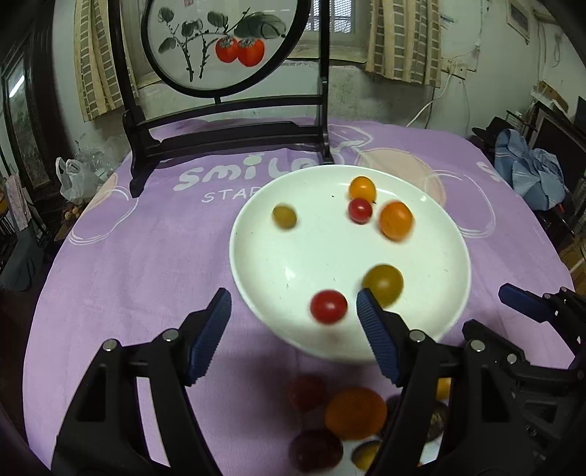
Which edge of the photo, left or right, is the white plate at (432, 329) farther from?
Left.
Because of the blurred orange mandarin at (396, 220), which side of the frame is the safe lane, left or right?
Left.
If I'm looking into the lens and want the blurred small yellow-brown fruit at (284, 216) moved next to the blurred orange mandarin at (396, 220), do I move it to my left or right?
Left.
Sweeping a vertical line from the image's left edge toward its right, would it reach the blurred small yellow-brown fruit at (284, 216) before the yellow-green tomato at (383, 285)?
Yes.
